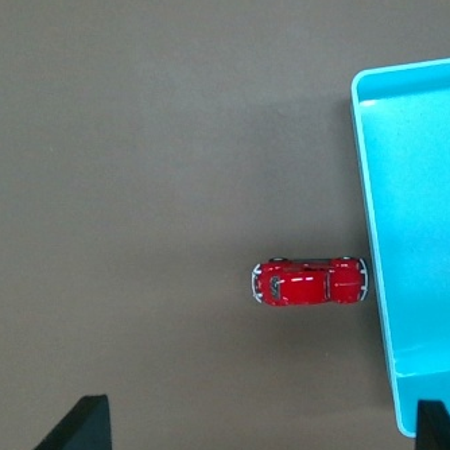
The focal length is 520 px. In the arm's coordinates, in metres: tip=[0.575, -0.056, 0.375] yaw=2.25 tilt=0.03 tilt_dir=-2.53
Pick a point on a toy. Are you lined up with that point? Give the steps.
Toy: at (282, 282)
Spot straight below the gripper: (287, 248)
Gap right in the image ≈ -0.005 m
Gap up in the image ≈ -0.027 m
Image right, in the arm's axes = (cos(yaw), sin(yaw)) = (cos(2.25), sin(2.25)) = (-0.628, 0.778)
Image up, in the arm's axes = (-sin(yaw), cos(yaw)) = (-0.778, -0.628)
Move = gap right × image right + gap up × image up = -0.005 × (-0.628, 0.778) + (-0.027) × (-0.778, -0.628) = (0.024, 0.013) m
Goal = tip + move = (0.575, -0.056) + (0.024, 0.013) = (0.599, -0.043) m
Length of the move = √(0.024² + 0.013²) = 0.027 m
Lined up (within 0.02 m)? 0.027 ≥ 0.02, so no
